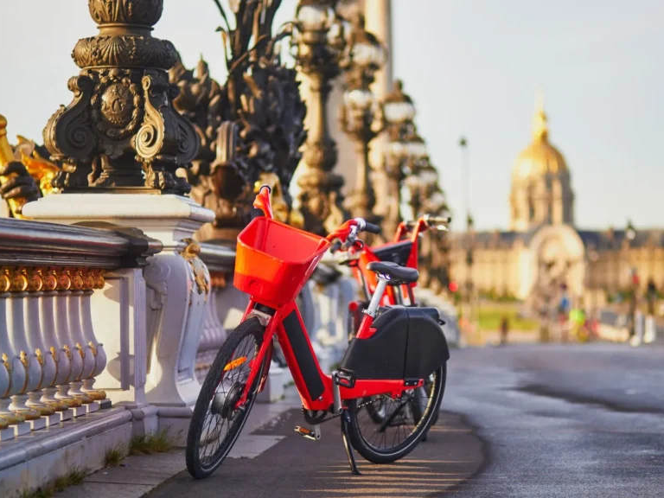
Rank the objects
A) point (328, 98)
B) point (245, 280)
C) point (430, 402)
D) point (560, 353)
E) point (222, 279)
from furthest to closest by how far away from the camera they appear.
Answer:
point (560, 353) > point (328, 98) > point (222, 279) > point (430, 402) > point (245, 280)

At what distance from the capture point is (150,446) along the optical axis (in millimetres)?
7319

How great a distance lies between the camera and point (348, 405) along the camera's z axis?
693 cm

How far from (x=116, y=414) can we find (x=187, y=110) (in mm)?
6868

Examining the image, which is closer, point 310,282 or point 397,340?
point 397,340

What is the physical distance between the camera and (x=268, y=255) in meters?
6.27

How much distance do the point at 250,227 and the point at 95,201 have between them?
1784 millimetres

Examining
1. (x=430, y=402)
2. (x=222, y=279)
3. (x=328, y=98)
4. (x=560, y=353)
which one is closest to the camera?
(x=430, y=402)

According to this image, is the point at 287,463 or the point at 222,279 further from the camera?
the point at 222,279

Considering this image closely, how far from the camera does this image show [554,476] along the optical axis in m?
6.84

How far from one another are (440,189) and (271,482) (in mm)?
49689

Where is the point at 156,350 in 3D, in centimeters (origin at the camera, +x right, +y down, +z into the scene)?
(-104, 60, 780)

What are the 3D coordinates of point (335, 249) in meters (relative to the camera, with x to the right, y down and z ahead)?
(0.02, 0.00, 7.82)

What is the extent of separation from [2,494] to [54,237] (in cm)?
132

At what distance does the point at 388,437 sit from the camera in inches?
293

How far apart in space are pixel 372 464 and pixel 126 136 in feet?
8.11

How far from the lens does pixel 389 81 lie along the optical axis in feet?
145

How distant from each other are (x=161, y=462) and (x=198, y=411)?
3.43ft

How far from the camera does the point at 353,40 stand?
2018 centimetres

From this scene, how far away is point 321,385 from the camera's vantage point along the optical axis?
6.87 meters

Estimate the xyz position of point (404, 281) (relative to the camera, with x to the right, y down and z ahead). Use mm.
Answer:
(411, 184, 7428)

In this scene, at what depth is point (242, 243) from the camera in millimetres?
6309
